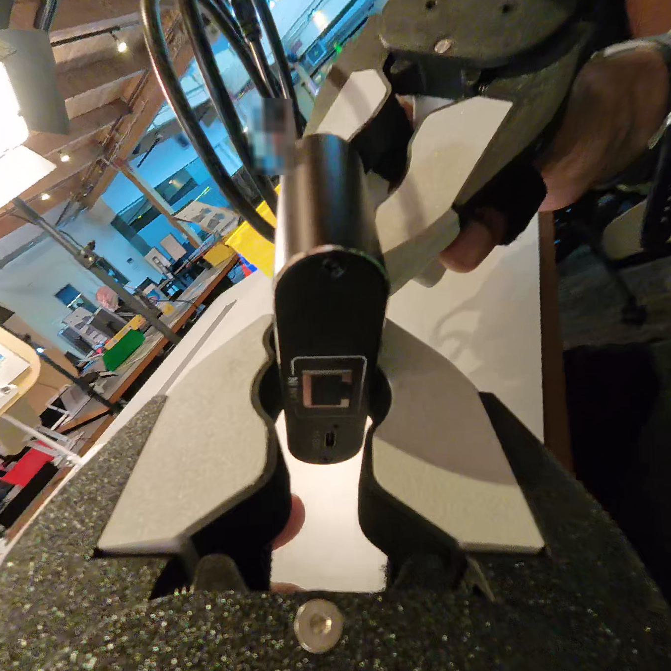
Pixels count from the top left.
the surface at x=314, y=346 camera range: 0.087 meters
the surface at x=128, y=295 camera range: 0.885 meters
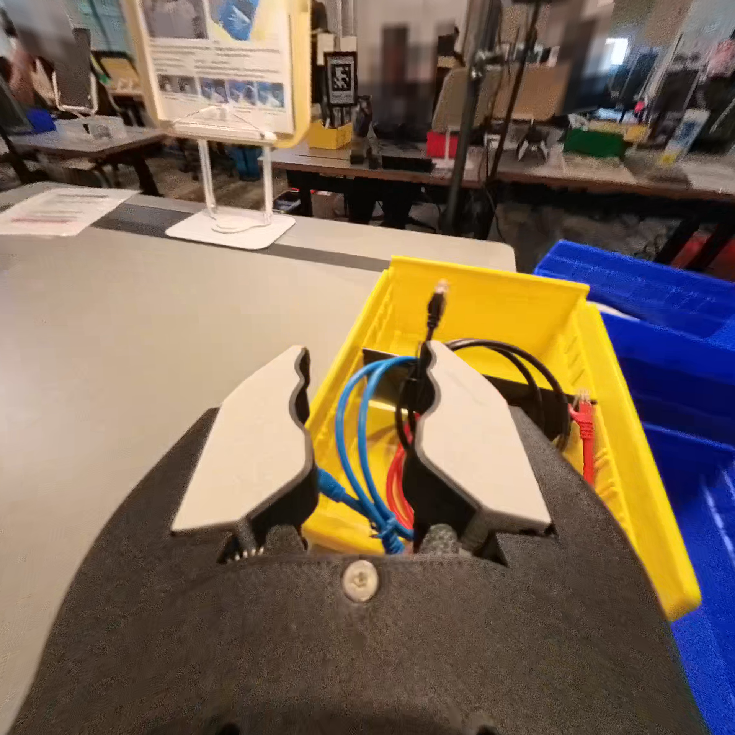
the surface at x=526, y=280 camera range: 0.332 meters
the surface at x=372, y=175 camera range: 1.560 meters
